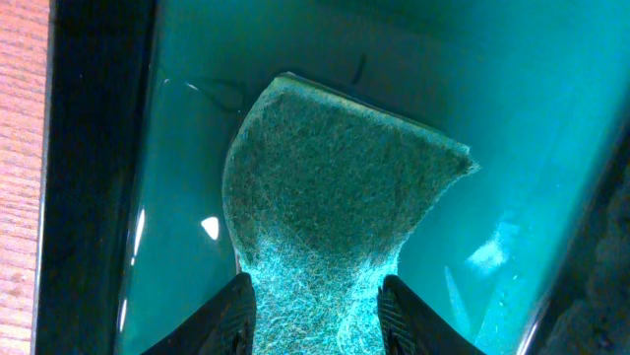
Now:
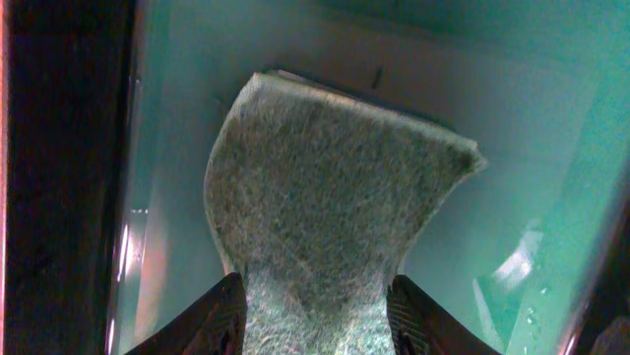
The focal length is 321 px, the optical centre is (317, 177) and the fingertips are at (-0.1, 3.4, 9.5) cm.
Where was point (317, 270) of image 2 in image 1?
[326, 258]
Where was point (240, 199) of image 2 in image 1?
[258, 193]
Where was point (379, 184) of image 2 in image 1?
[385, 183]
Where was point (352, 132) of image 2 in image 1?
[364, 136]
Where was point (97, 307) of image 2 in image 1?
[112, 287]
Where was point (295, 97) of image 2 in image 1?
[315, 102]
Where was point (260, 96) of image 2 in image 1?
[282, 100]
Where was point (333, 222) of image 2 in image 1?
[343, 216]
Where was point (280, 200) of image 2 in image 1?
[295, 195]
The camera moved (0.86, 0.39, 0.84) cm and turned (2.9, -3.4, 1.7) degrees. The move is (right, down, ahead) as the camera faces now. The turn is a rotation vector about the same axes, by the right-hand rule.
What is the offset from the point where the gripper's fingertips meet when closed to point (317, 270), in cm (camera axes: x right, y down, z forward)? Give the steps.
Match in image 1: (326, 258)
Lens distortion: small
With the camera's turn undone = (326, 258) rotated by (-2.9, 3.4, -1.7) degrees = (348, 275)
Parallax in x = 348 - 317 = 31 px
Pixels from centre = 348 - 317 = 31 px
Depth = (focal length * move right - pixels from centre * move ahead) / parallax = (321 * 0.86 - 31 * 0.84) / 31 = (276.06 - 26.04) / 31 = 250.02 / 31 = 8.1 cm
Right of the camera = (x - centre x) * depth / focal length = (317 - 317) * 8.1 / 321 = 0.0 cm
Down from the camera = (y - centre y) * depth / focal length = (270 - 177) * 8.1 / 321 = 2.3 cm
Offset = (right, down, depth) - fingertips = (0.0, 2.3, 8.1) - (-0.1, 3.4, 9.5) = (0.1, -1.1, -1.4) cm
Between the fingers? maybe
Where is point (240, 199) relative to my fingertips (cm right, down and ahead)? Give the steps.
Match in image 1: (258, 193)
Lens distortion: small
With the camera's turn undone = (258, 193) rotated by (-2.9, 3.4, -1.7) degrees = (278, 211)
Parallax in x = 278 - 240 = 38 px
Pixels from centre = 278 - 317 = -39 px
Depth = (focal length * move right - pixels from centre * move ahead) / parallax = (321 * 0.86 - (-39) * 0.84) / 38 = (276.06 - (-32.76)) / 38 = 308.82 / 38 = 8.1 cm
Right of the camera = (x - centre x) * depth / focal length = (240 - 317) * 8.1 / 321 = -1.9 cm
Down from the camera = (y - centre y) * depth / focal length = (199 - 177) * 8.1 / 321 = 0.6 cm
Offset = (right, down, depth) - fingertips = (-1.9, 0.6, 8.1) - (-0.1, 3.4, 9.5) = (-1.8, -2.8, -1.4) cm
Between the fingers? no
